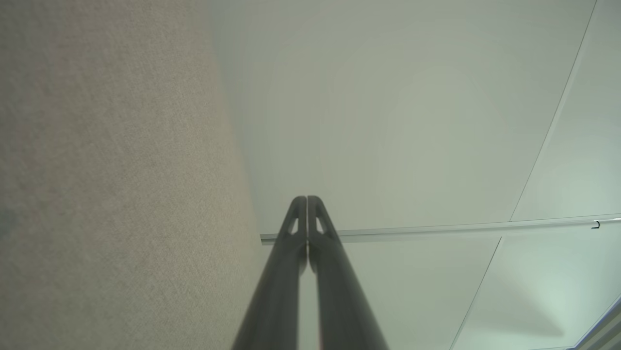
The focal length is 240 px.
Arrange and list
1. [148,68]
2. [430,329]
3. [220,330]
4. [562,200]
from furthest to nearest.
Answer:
[430,329], [562,200], [220,330], [148,68]

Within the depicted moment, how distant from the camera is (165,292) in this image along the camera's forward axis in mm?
197

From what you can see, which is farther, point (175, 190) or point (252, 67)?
point (252, 67)

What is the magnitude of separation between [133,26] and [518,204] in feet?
3.728

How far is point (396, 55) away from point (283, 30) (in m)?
0.299

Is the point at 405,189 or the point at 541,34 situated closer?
the point at 541,34

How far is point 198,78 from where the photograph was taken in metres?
0.284

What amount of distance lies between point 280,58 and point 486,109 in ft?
1.979

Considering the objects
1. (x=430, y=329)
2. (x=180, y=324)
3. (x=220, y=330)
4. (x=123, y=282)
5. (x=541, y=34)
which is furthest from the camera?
(x=430, y=329)

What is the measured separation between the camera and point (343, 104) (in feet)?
2.249

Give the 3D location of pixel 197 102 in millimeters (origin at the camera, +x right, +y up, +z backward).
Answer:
(-133, 97, -277)

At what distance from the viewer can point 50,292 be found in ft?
0.370

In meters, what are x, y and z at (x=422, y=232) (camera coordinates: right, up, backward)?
(0.439, -0.183, -0.935)

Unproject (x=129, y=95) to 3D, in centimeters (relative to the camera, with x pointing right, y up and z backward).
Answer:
(-13.4, 6.7, -17.1)

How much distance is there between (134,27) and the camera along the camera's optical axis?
0.179m

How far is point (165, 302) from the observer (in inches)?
7.76

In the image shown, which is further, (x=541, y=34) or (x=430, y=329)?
(x=430, y=329)

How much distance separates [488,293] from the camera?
111.8cm

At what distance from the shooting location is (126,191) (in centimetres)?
16.4

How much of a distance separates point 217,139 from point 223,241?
0.139 metres

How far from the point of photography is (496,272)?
40.76 inches

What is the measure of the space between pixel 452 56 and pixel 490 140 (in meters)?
0.296

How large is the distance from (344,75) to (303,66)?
4.44 inches
